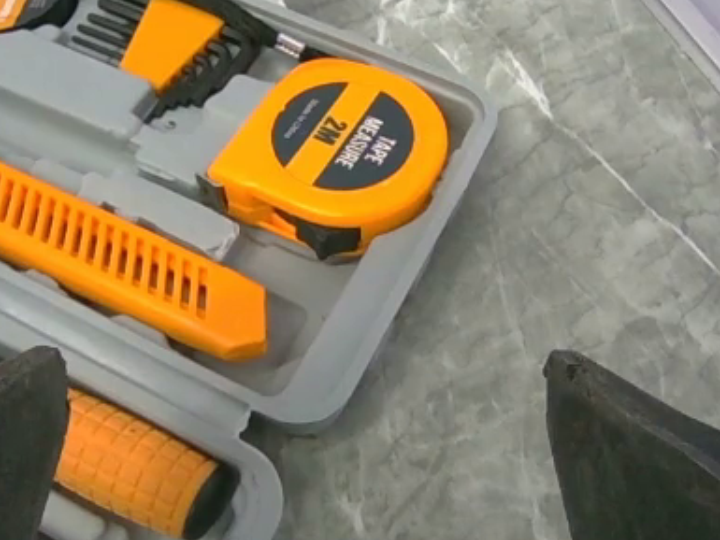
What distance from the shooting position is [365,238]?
8.92 inches

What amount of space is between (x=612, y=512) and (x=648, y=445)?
19 mm

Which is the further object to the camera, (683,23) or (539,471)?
(683,23)

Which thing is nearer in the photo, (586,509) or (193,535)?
(586,509)

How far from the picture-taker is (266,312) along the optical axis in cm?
21.3

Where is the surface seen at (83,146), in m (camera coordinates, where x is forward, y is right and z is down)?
(0.246, -0.085, -0.038)

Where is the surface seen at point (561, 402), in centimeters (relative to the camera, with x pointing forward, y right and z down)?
(14.0, 3.4, 2.3)

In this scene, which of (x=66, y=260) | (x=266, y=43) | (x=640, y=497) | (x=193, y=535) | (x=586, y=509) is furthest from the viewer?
(x=266, y=43)

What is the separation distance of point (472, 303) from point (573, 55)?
10.8cm

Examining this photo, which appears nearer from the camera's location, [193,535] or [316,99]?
[193,535]

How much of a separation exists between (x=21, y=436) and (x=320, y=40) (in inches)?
6.87

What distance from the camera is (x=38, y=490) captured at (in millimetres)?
133

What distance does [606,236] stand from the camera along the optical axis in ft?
0.820

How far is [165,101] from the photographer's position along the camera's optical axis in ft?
0.831

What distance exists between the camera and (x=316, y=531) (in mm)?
204

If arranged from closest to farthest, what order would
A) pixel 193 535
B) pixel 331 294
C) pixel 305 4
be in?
pixel 193 535 → pixel 331 294 → pixel 305 4

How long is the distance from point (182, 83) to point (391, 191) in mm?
82

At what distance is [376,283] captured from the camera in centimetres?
21.7

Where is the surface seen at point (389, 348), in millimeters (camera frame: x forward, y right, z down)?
(230, 8, 22)

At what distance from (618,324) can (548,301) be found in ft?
0.067

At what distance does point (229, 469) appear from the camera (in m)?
0.191

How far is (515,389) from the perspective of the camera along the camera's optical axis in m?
0.225

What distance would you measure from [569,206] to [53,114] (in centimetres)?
16.2
